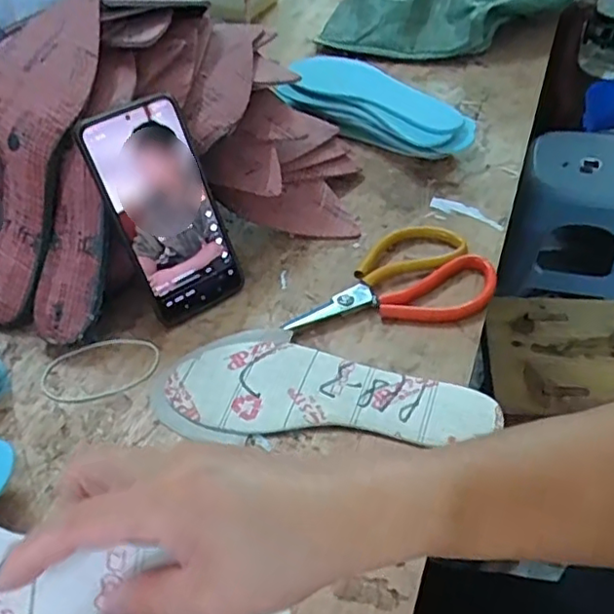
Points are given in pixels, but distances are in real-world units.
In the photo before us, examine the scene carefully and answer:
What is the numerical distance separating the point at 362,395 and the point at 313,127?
0.29 meters

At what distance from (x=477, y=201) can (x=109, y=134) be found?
33.9 cm

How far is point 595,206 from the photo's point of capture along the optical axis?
1240 mm

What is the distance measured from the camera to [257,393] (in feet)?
1.44

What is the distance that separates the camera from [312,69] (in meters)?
0.72

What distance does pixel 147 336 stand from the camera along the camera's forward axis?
0.49 meters

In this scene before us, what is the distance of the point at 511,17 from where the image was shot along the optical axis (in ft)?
2.45

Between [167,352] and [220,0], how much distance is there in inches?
23.73

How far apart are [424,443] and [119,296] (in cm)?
26.6

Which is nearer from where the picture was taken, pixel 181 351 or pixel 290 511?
pixel 290 511

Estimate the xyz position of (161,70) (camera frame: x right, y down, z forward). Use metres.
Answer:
(-0.113, -0.184, 0.485)

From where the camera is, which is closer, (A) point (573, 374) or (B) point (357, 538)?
(B) point (357, 538)

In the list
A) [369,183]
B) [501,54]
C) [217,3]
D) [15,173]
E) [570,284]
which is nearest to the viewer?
[15,173]

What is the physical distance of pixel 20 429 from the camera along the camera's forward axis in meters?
0.44

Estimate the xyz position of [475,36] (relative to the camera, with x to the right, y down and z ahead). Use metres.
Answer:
(0.205, -0.330, 0.762)

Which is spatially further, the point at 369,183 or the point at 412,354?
the point at 369,183

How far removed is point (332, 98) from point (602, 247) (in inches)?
35.64

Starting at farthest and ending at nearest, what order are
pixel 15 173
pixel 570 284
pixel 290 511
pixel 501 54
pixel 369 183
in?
pixel 570 284
pixel 501 54
pixel 369 183
pixel 15 173
pixel 290 511

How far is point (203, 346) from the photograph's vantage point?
0.48 m

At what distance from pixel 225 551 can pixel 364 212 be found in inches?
15.79

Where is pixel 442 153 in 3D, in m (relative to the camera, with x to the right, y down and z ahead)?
(0.133, -0.150, 0.609)

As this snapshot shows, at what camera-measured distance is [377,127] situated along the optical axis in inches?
25.32

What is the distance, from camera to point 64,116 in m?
0.44
